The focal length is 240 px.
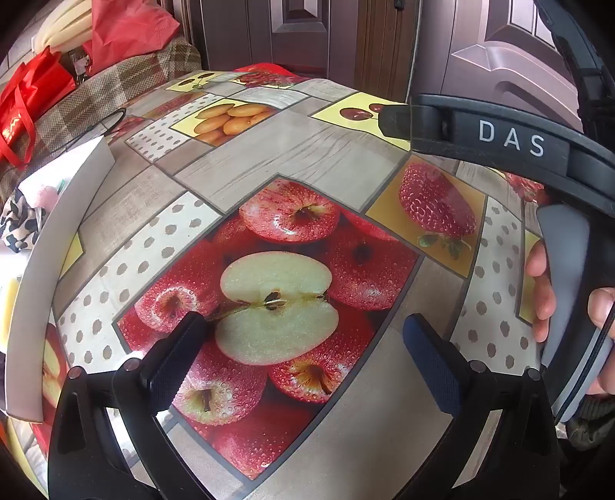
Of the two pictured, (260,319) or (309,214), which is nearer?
(260,319)

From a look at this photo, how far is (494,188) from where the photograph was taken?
0.171 meters

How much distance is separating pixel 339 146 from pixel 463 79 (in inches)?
17.01

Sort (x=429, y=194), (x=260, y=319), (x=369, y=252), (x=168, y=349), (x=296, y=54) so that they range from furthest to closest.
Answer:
(x=296, y=54) > (x=429, y=194) > (x=369, y=252) > (x=260, y=319) > (x=168, y=349)

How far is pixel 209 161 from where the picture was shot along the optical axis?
193 mm

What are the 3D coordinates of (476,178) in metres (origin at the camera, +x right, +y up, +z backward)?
(0.169, 0.072, -0.179)

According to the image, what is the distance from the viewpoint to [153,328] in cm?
10.7

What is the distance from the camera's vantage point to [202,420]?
8.3cm

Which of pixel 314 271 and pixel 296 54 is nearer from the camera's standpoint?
pixel 314 271

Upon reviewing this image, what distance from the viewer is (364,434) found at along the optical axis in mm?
80

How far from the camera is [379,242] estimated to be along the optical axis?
0.139 m

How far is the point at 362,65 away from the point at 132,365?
532 millimetres

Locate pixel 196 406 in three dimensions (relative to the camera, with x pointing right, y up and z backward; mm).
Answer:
(-51, -74, -86)

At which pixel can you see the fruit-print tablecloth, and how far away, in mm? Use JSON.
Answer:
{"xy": [238, 162], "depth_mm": 189}

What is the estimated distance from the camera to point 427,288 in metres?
0.122

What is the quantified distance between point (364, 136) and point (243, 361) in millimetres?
218

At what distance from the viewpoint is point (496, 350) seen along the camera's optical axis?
9.6 centimetres

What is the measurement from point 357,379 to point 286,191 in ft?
0.420
